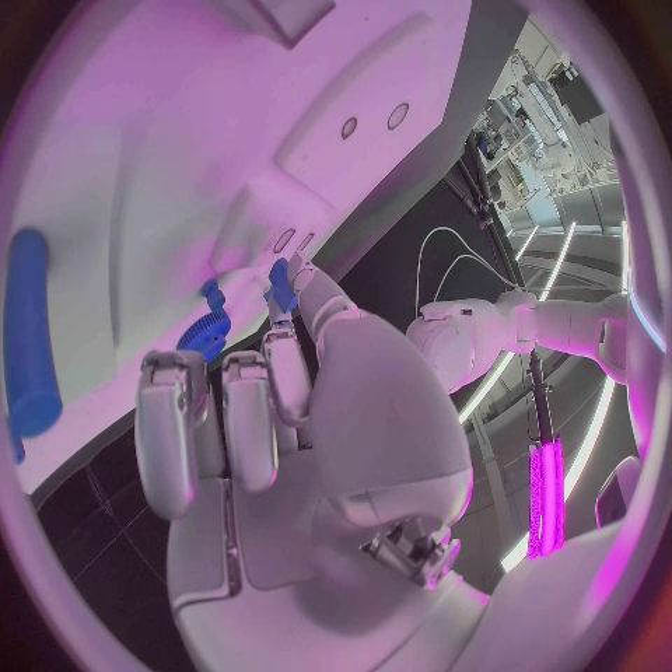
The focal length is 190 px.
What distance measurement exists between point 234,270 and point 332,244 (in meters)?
0.179

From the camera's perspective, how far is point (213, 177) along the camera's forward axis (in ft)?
0.210

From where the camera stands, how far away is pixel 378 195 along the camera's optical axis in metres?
0.239

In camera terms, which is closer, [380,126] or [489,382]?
[380,126]

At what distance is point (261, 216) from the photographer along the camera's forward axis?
0.104 m

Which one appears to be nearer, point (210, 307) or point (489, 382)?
point (210, 307)

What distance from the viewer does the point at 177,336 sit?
5.24 inches

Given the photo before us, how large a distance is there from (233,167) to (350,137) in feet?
0.251

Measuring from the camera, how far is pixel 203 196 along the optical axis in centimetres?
6.8

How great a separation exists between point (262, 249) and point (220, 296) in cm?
4.3

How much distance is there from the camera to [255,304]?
241 mm

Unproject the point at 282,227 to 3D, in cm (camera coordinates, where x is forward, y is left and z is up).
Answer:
(13.1, 3.6, 6.6)

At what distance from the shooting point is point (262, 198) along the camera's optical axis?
0.309 feet

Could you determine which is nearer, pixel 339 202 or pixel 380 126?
pixel 380 126

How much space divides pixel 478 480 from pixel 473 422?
28.09 inches

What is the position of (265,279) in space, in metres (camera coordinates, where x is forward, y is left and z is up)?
(0.201, 0.073, 0.051)

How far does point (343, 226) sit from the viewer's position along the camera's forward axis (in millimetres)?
253
